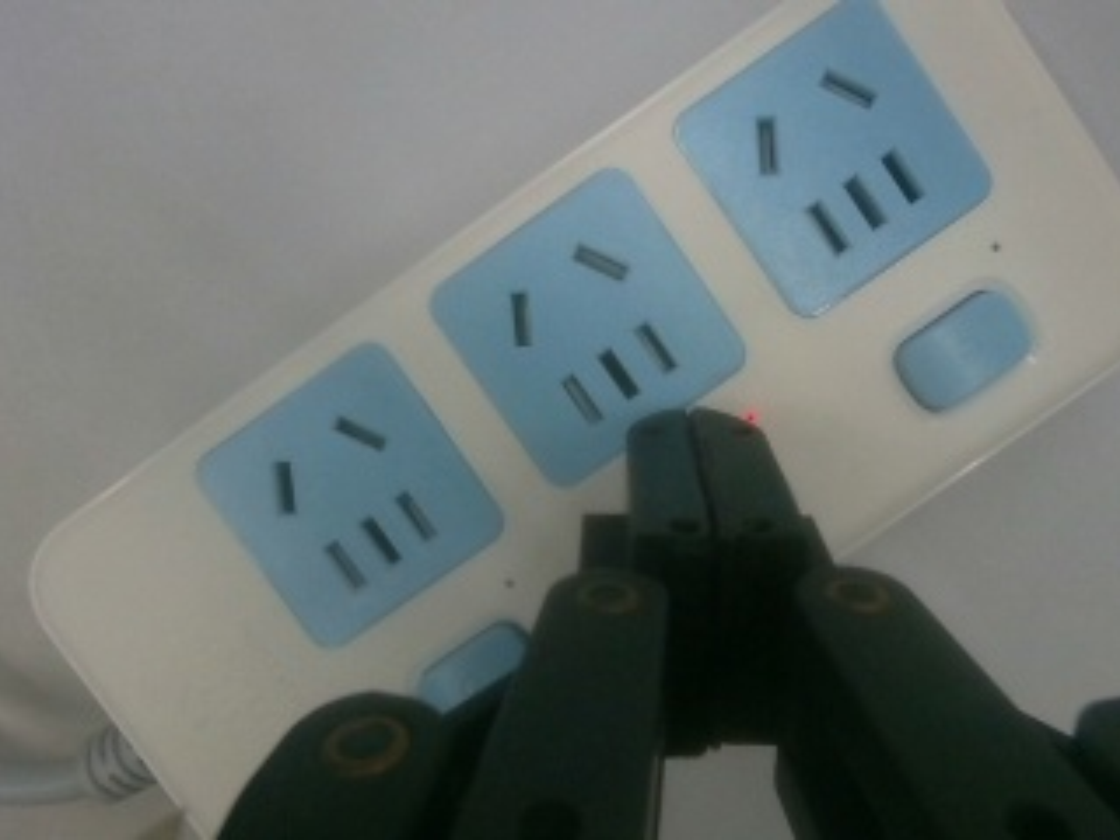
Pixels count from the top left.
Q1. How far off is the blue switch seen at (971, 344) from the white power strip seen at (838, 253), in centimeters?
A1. 2.3 centimeters

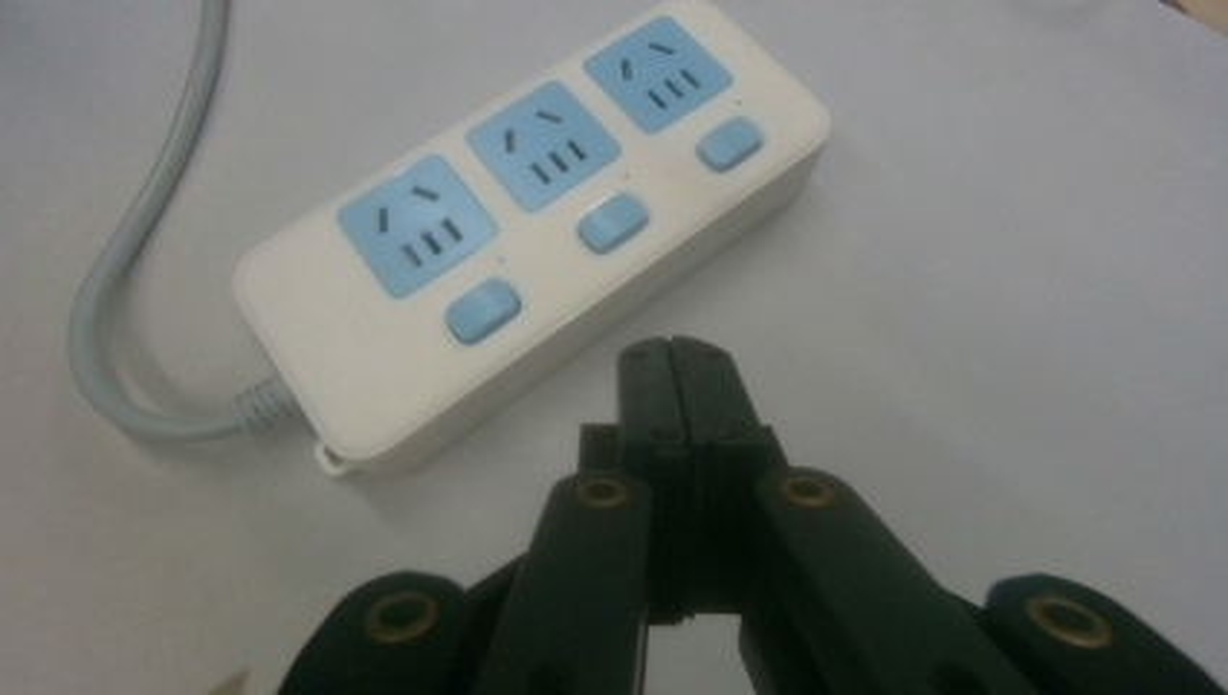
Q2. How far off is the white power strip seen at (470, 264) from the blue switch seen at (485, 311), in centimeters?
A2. 1.5 centimeters

